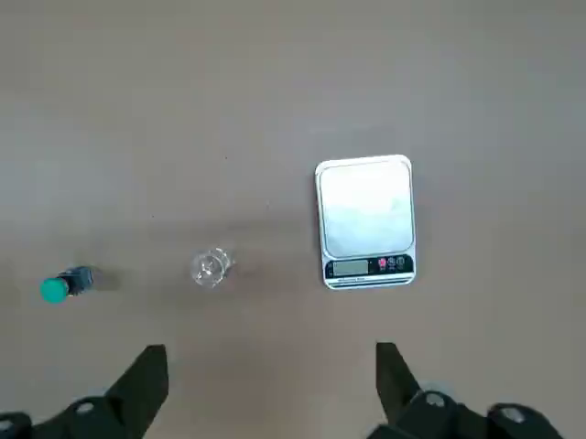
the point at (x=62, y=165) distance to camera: 571 millimetres
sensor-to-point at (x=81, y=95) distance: 557 millimetres
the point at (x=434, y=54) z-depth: 536 millimetres
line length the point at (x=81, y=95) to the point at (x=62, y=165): 117 millimetres
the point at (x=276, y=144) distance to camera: 558 millimetres
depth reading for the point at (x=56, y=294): 519 millimetres
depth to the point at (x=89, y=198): 576 millimetres
